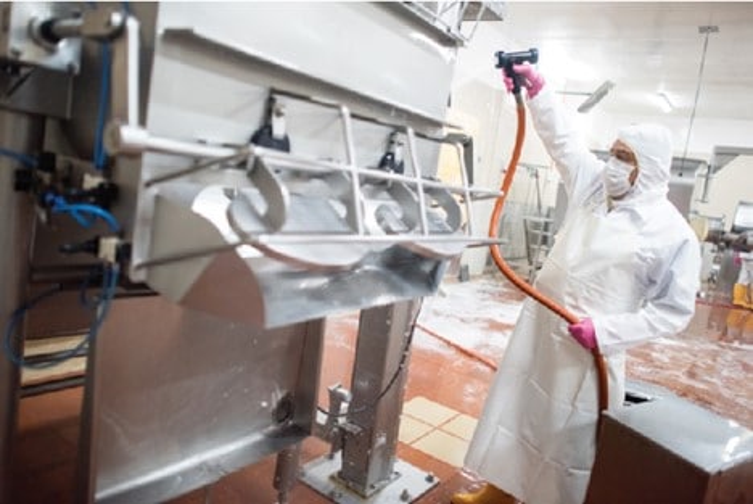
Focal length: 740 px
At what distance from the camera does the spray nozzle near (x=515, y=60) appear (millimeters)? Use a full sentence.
The distance between the lens and the spray nozzle near (x=515, y=60) is 3190 millimeters.
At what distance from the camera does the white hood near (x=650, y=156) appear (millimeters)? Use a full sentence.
The distance between the lens and the white hood near (x=650, y=156) is 3149 millimeters.
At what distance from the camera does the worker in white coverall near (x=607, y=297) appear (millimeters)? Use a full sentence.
The distance between the lens and the worker in white coverall near (x=607, y=297) is 3185 millimeters.
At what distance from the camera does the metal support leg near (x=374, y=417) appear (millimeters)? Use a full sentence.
The distance between the lens and the metal support leg near (x=374, y=417) is 3363 millimeters.
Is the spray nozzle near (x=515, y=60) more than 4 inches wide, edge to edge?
yes
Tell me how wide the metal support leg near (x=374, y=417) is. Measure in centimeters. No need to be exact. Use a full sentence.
The metal support leg near (x=374, y=417) has a width of 23 centimeters.
